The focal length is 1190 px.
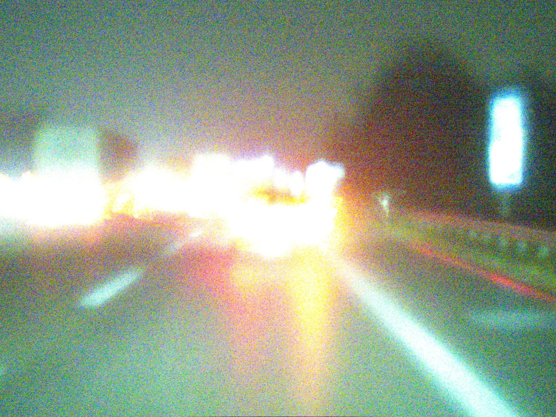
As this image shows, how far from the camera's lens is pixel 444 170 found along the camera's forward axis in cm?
3213

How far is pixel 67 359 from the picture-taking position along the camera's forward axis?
10.4m

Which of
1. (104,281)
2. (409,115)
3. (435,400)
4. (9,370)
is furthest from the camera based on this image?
(409,115)

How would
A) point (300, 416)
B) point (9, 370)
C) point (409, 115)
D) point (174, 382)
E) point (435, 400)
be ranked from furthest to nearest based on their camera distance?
point (409, 115), point (9, 370), point (174, 382), point (435, 400), point (300, 416)

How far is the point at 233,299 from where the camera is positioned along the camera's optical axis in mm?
16479

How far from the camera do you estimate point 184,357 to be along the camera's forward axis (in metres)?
10.6

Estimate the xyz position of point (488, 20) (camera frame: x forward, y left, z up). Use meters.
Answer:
(31.70, -5.62, 4.98)

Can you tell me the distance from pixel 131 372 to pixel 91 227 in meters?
38.0

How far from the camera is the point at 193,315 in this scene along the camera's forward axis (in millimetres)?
13829

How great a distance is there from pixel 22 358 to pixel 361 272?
426 inches

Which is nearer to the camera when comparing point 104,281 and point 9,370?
point 9,370

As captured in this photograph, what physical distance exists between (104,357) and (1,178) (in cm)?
4728

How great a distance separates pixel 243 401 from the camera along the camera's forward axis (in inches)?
328

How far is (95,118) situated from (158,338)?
118 feet

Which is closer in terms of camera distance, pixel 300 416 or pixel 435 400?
pixel 300 416

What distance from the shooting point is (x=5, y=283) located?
715 inches

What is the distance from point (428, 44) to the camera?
105ft

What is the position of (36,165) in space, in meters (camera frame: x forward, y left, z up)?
(46.75, 9.47, 1.68)

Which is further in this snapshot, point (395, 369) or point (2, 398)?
point (395, 369)

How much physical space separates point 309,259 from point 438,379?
12.9 m

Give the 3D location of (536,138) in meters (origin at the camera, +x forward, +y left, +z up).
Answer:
(31.75, -6.89, 1.85)

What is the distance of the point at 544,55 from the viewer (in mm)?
31555

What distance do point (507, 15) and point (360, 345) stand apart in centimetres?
2196
